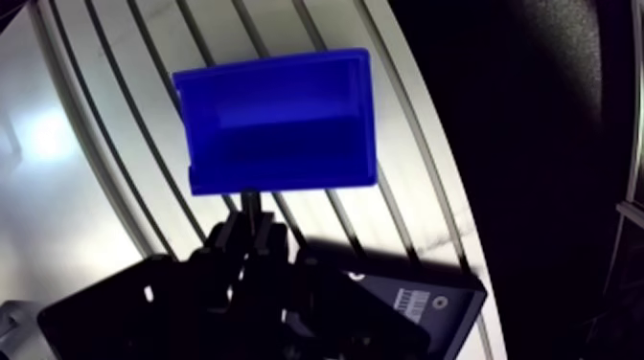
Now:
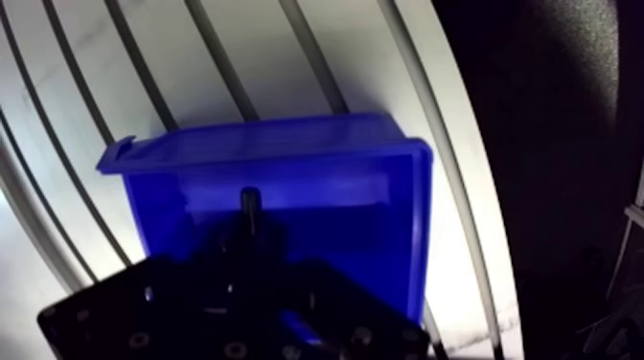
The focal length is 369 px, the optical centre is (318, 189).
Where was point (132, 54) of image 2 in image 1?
[188, 22]
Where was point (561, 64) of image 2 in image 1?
[544, 67]
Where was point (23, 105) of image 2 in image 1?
[98, 59]
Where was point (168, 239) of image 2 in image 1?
[206, 143]
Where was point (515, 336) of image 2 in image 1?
[474, 241]
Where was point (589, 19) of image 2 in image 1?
[570, 25]
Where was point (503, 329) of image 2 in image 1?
[463, 233]
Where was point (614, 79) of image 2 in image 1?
[598, 80]
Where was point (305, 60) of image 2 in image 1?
[301, 24]
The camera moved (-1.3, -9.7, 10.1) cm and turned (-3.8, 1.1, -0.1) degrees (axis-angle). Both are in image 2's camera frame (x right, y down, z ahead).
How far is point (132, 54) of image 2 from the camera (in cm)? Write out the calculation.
Match in image 1: (188, 22)
Lens distortion: too large to triangulate
Estimated depth ≈ 20.3 cm
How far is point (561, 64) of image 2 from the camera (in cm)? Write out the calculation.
Match in image 1: (544, 67)
Lens distortion: too large to triangulate
Estimated depth ≈ 101.7 cm
